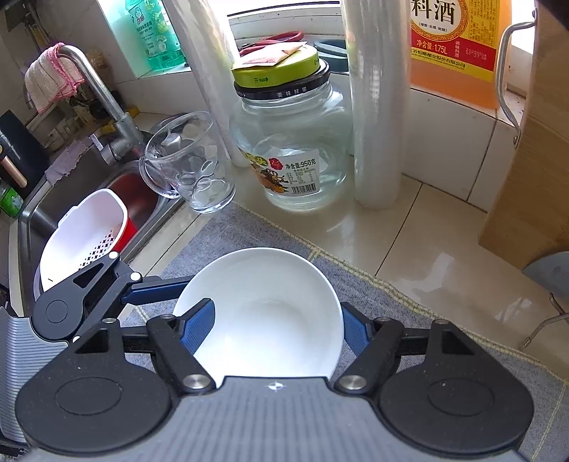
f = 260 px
1. in the picture how much farther away the spot at (104, 203) is than the spot at (218, 108)
Tell me briefly.
Roughly 5.6 inches.
2. What's the z-distance of the spot at (486, 324) from the camera? Answer in a sentence.
The camera is 6.4 inches from the spot at (486, 324).
3. Is the spot at (143, 90) less than 10 inches away from where the picture was taken?
no
4. Which of the spot at (348, 325) or the spot at (245, 199) is the shorter distance from the camera? Answer in a sentence.
Pretty sure it's the spot at (348, 325).
5. Where along the depth axis is the spot at (58, 320), counting from the camera? Tell me briefly.
Around 4.7 inches.
